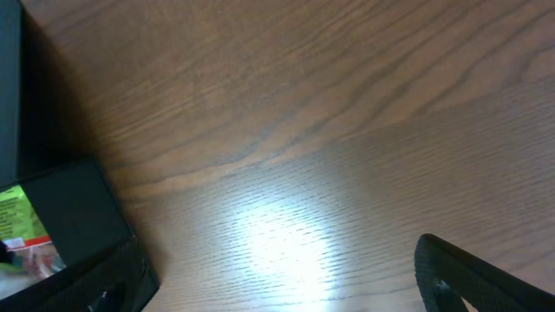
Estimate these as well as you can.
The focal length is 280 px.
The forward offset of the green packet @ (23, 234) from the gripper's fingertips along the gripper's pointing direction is 19.2 centimeters.
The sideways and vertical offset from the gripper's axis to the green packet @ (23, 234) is 30.5 centimeters left and 15.7 centimeters down.
